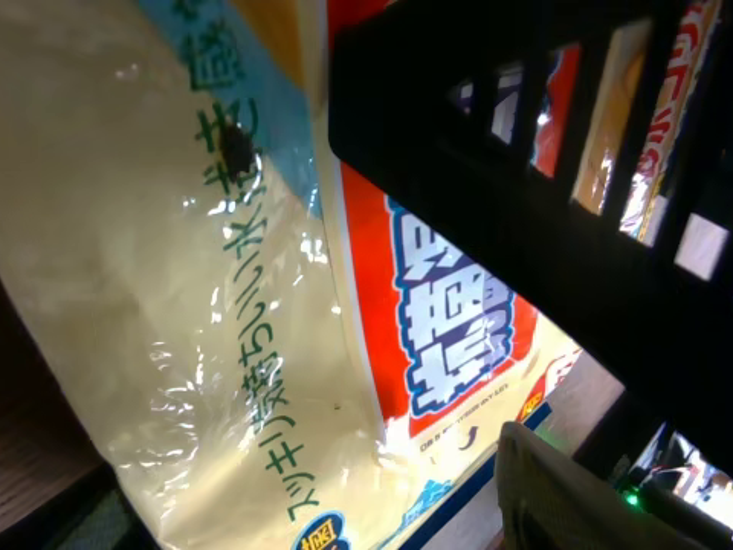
Operator: Could you figure out which of the point at (414, 393) and the point at (113, 197) is farther away?
A) the point at (414, 393)
B) the point at (113, 197)
Robot: A
Operator: Work out which of the point at (579, 417) and the point at (38, 463) is closer to the camera.
A) the point at (579, 417)
B) the point at (38, 463)
Robot: B
Operator: The point at (579, 417) and the point at (414, 393): distance?
A) 216 millimetres
B) 142 millimetres
Robot: A
Operator: Camera-wise, the point at (318, 72) or the point at (452, 365), which is closer?
A) the point at (318, 72)
B) the point at (452, 365)
Robot: A
